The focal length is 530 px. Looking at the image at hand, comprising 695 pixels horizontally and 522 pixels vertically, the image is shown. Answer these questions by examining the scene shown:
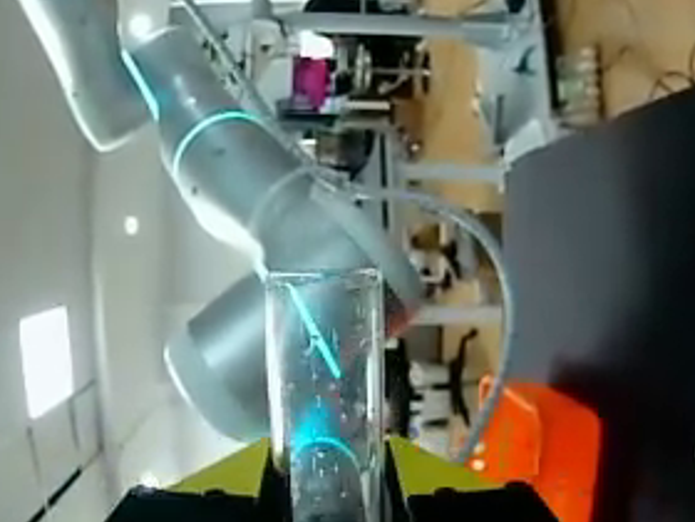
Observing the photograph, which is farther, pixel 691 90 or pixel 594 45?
pixel 594 45

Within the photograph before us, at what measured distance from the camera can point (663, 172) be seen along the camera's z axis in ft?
1.053

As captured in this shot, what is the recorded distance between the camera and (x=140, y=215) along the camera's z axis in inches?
176.68

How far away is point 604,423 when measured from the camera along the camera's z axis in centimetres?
39.5

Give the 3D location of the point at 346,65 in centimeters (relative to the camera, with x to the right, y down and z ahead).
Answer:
(-0.1, -170.7, 441.3)

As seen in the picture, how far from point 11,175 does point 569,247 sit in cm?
290.3

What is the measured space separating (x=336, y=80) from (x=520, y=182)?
429.5cm

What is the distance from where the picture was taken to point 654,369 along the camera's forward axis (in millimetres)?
333

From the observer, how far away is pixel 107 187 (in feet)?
12.231

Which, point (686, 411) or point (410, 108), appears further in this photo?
point (410, 108)

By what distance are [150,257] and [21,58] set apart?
2583mm

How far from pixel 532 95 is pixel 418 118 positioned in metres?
2.649

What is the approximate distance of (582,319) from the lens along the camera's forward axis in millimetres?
447

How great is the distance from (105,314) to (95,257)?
447mm

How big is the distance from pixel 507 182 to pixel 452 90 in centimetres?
305.1

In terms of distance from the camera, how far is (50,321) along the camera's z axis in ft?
9.528

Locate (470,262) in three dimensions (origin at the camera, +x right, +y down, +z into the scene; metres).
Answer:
(0.543, 0.008, 2.290)

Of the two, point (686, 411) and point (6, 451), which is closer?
point (686, 411)

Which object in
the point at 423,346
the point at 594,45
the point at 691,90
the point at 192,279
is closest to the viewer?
the point at 691,90

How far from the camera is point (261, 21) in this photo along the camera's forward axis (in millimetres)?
1923

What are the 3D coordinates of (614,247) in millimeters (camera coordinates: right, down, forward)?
(219, -10, 394)

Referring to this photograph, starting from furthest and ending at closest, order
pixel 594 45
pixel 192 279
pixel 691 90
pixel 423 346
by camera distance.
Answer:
pixel 192 279
pixel 423 346
pixel 594 45
pixel 691 90

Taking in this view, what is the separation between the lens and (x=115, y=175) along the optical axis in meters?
3.884
